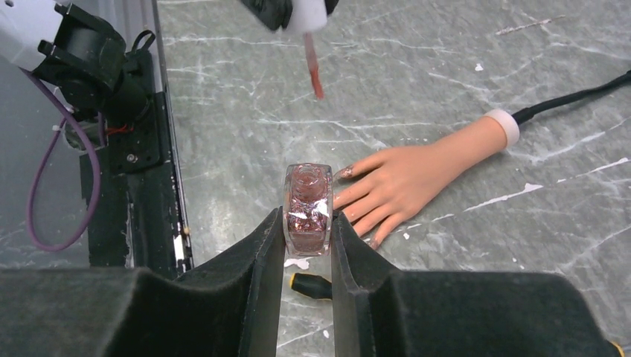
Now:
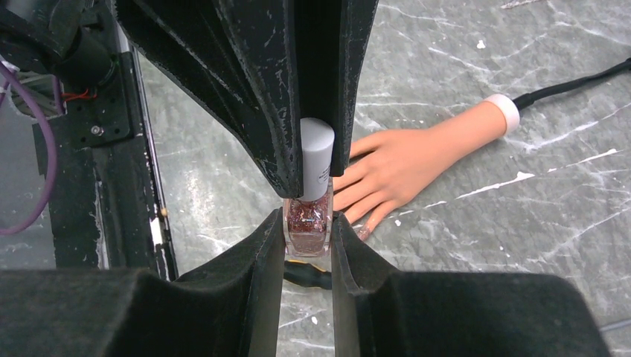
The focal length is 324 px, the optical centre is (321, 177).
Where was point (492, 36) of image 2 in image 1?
[489, 59]
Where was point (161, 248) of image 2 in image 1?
[183, 263]
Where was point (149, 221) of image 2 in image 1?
[172, 238]
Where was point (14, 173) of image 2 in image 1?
[61, 198]
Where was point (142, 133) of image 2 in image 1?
[170, 160]
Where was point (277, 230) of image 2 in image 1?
on the gripper
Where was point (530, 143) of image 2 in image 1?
[536, 155]
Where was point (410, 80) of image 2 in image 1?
[412, 103]
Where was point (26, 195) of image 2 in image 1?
[69, 217]
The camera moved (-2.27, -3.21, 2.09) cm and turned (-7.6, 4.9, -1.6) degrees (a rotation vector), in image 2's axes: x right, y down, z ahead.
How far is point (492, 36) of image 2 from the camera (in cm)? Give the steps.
In image 1: (489, 59)
Lens distortion: small
Corrected for the turn = (489, 59) rotated by (7.6, -4.9, 1.6) degrees = (467, 18)
Disparity in x = 467 - 492 = -25 px
Pixels from centre = 467 - 321 = 146 px
Depth = (focal length * move right - pixels from centre * move ahead) / disparity = (324 * (-2.27) - 146 * 2.09) / (-25) = (-735.48 - 305.14) / (-25) = -1040.62 / (-25) = 41.6 cm
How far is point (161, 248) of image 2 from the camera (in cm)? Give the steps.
In image 1: (183, 263)
Lens distortion: small
Corrected for the turn = (183, 263) rotated by (7.6, -4.9, 1.6) degrees = (151, 217)
Disparity in y = 217 - 248 = -31 px
Pixels from centre = 217 - 177 = 40 px
Depth = (focal length * move down - pixels from centre * move ahead) / disparity = (324 * (-3.21) - 40 * 2.09) / (-31) = (-1040.04 - 83.6) / (-31) = -1123.64 / (-31) = 36.2 cm
